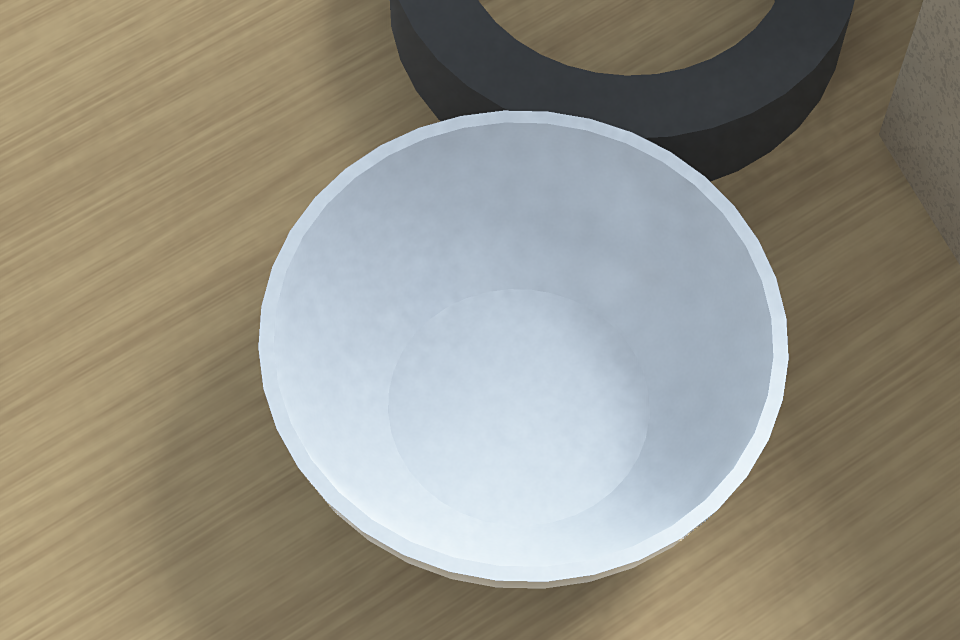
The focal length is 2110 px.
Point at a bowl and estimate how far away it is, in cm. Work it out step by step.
Pixel: (523, 348)
Endpoints: (345, 170), (699, 524)
Apparent size = √((699 - 345)² + (524 - 170)²) = 501 px
Physical size ≈ 10.5 cm
Depth = focal length · physical size / apparent size = 2110 · 10.5 / 501 = 44.2 cm
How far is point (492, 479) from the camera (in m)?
0.443
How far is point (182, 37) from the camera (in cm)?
49.9
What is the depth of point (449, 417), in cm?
44.9
